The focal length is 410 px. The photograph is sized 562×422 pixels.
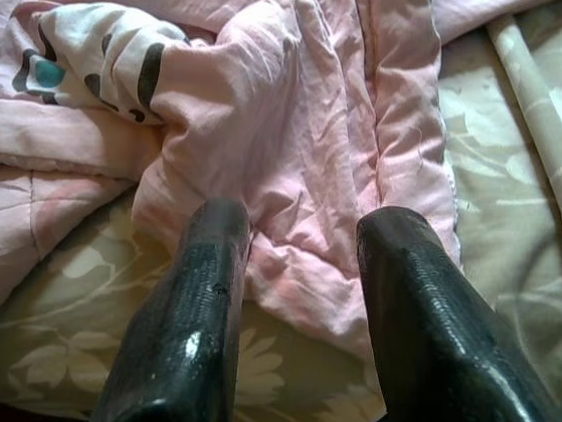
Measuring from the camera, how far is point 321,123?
10.94 inches

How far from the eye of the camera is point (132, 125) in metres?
0.281

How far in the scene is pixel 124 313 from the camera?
273 millimetres

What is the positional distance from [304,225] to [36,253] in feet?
0.597

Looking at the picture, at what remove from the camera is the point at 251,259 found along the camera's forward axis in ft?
0.801

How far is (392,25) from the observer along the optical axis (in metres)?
0.285

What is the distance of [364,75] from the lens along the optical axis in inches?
11.51

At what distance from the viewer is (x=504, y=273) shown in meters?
0.245

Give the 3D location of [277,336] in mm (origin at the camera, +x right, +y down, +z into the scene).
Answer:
(-2, 80, 259)

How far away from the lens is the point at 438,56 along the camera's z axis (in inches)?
11.29

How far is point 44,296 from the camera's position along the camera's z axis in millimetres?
276

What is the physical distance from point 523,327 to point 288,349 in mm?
141

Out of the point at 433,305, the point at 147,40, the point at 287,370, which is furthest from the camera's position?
the point at 287,370

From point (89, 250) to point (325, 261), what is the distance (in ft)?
0.538

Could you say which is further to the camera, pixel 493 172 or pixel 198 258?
pixel 493 172

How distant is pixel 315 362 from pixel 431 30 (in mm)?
239

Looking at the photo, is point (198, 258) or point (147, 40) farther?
point (147, 40)

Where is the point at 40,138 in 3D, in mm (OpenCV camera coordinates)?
(-167, -50, 273)

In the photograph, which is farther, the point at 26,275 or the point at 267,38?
the point at 26,275

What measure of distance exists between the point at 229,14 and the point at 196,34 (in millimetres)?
31

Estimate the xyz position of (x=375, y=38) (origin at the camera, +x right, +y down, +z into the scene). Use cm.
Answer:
(6.9, -12.6, 29.2)

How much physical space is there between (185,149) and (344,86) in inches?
5.29

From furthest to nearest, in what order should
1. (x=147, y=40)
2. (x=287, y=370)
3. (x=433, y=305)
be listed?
(x=287, y=370) → (x=147, y=40) → (x=433, y=305)
